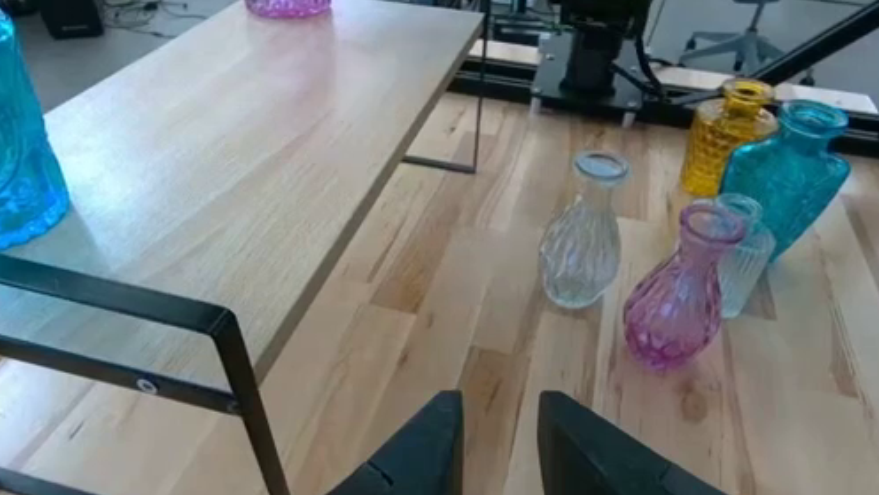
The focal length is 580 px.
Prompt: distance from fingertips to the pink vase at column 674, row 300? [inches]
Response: 11.2 inches

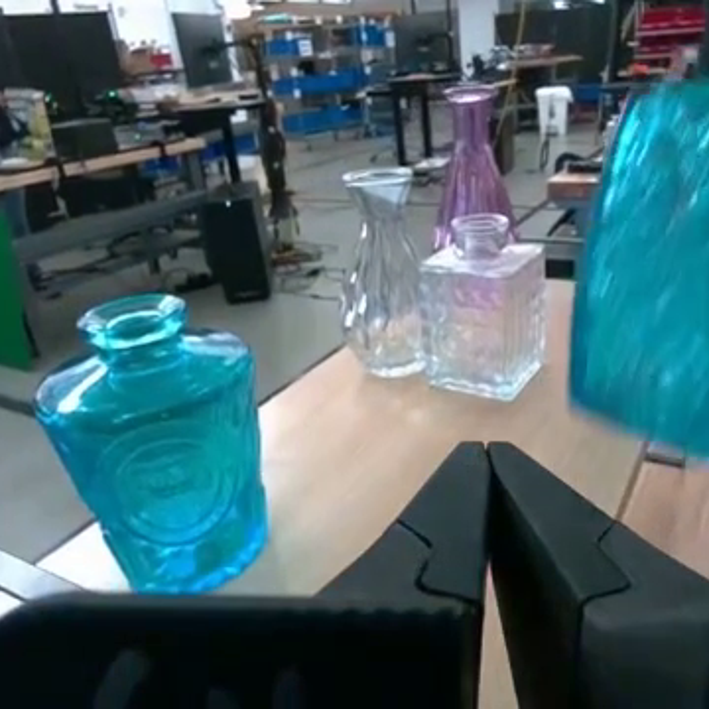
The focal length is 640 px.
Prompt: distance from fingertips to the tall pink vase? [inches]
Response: 14.1 inches

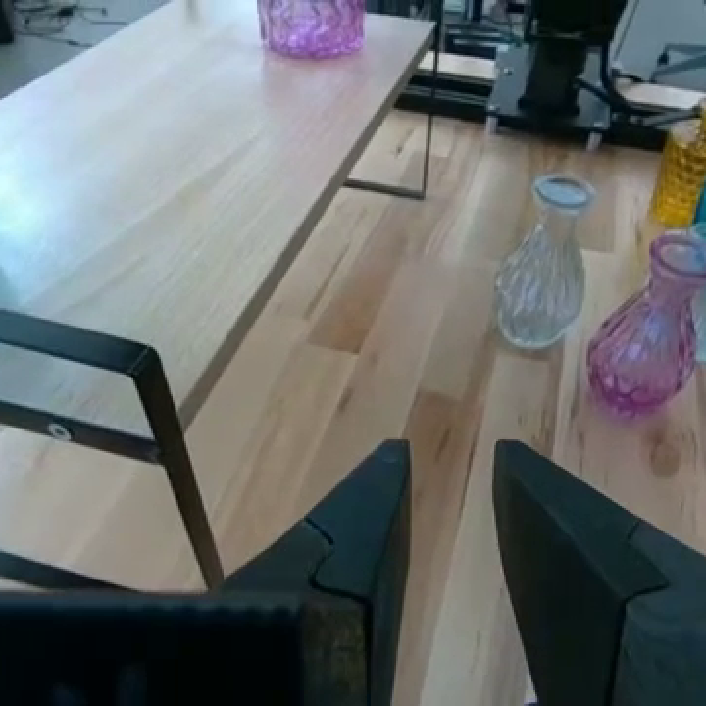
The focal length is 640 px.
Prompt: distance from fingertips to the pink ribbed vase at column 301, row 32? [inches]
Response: 14.8 inches

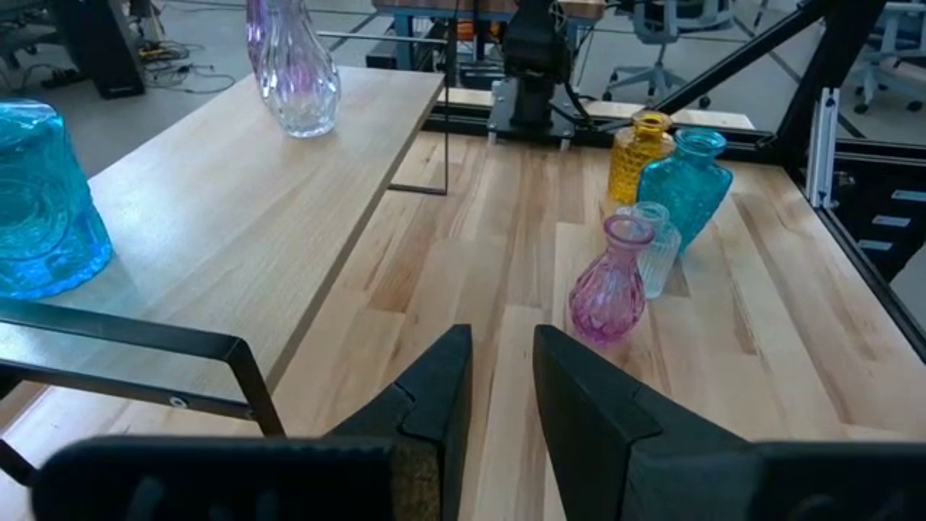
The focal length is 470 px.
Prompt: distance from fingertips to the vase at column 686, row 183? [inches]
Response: 15.9 inches

